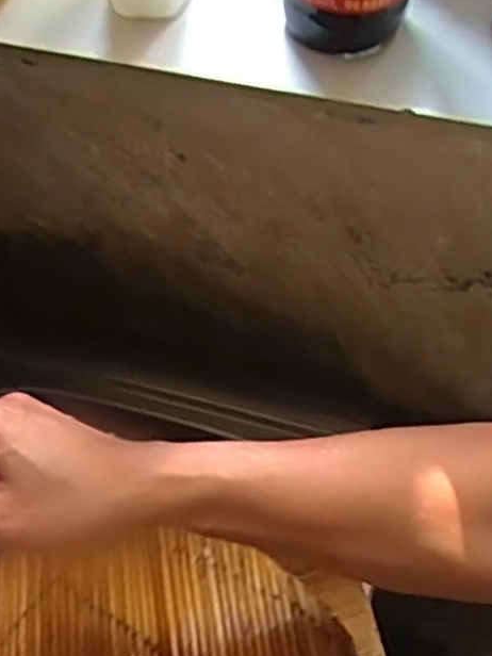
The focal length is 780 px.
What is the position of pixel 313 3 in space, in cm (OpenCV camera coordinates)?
(3.2, -15.9, 38.8)

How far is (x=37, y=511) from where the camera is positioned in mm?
338

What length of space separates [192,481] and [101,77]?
22.4 cm

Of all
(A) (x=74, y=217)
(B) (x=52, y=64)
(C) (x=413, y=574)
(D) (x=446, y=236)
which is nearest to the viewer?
(C) (x=413, y=574)

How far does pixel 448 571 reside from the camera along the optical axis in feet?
1.188

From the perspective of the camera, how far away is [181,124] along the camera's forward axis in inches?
17.22

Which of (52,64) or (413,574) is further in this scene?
(52,64)

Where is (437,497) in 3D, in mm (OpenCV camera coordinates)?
(84, 75, 354)

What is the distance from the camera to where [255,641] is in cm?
46.2

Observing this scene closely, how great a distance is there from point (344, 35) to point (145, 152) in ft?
0.438

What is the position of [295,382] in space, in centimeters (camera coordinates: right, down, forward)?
(3.9, 4.5, 64.6)

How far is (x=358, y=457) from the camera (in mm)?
361

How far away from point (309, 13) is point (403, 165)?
0.094 m

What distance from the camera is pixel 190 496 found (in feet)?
1.155

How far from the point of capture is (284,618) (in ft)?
1.532

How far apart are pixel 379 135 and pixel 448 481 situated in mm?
178

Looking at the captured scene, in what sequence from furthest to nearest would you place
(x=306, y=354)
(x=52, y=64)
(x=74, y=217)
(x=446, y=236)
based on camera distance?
(x=306, y=354) > (x=74, y=217) > (x=446, y=236) > (x=52, y=64)

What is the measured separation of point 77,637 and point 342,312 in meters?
0.276

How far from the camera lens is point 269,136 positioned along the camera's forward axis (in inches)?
17.01

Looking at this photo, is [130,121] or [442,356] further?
[442,356]

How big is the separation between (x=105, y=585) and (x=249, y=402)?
0.702 feet

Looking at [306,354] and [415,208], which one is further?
[306,354]

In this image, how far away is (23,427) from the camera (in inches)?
13.68
